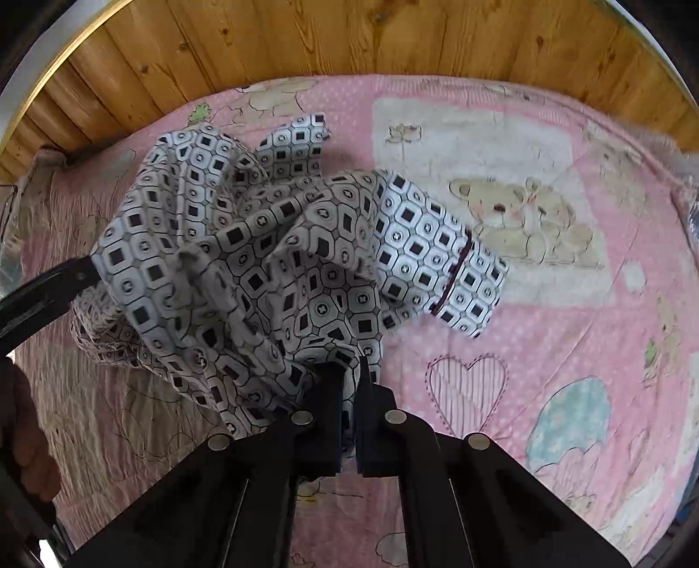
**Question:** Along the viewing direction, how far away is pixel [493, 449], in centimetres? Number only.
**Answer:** 6.0

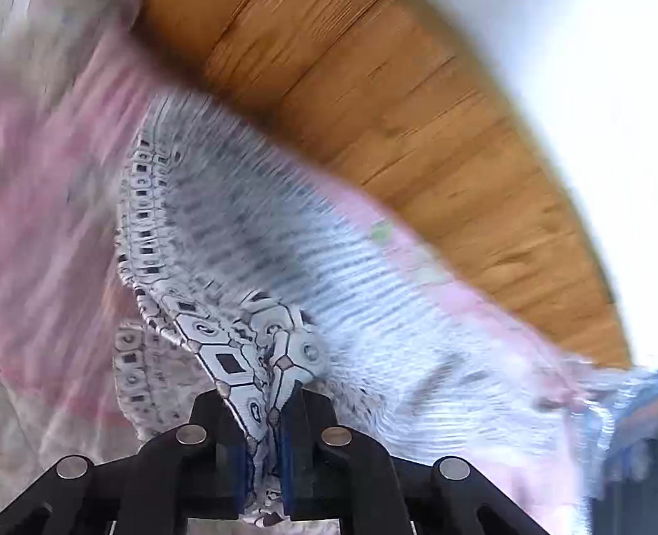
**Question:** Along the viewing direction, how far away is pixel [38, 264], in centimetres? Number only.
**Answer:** 18.4

